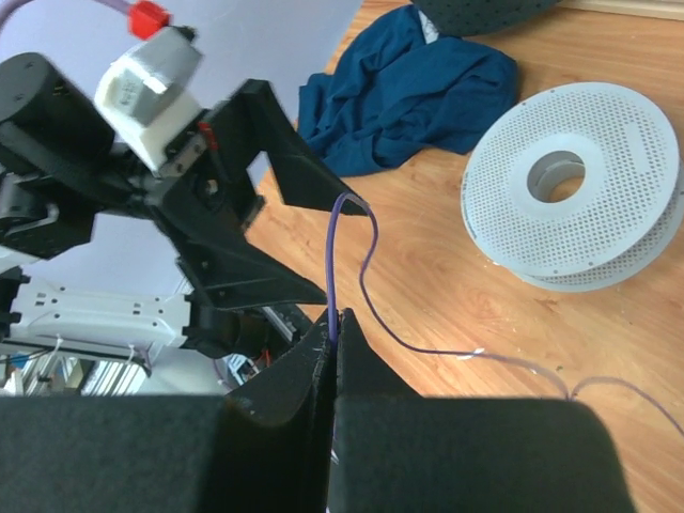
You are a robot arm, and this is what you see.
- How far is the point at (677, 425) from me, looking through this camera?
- 36.9 centimeters
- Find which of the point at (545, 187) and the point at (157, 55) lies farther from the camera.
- the point at (545, 187)
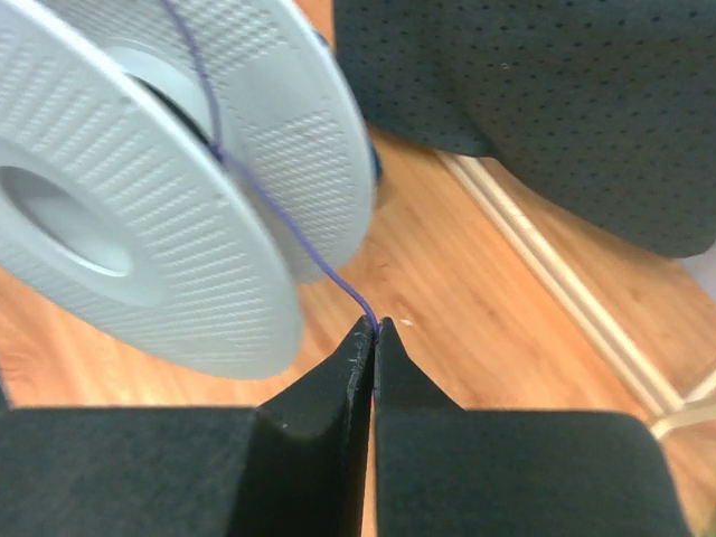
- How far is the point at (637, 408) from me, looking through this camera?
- 49.7 centimeters
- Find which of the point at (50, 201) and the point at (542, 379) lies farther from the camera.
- the point at (542, 379)
